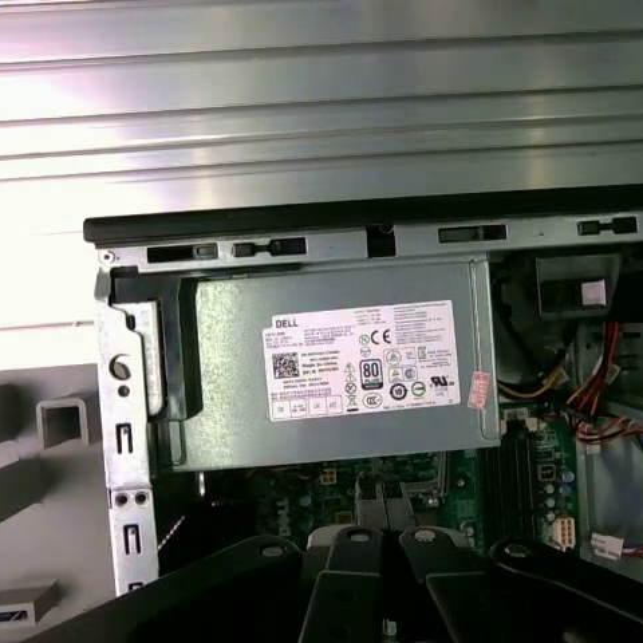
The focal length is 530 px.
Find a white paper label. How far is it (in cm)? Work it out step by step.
Position in the image: (378, 358)
Endpoints: (265, 369), (456, 352)
Apparent size = √((456 − 265)² + (369 − 352)²) = 192 px
True size ≈ 7.8 cm
Depth = focal length × true size ÷ apparent size = 530 × 7.8 ÷ 192 = 21.5 cm
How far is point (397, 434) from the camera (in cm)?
21.7
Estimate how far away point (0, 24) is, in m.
0.363
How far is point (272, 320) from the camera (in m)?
0.214
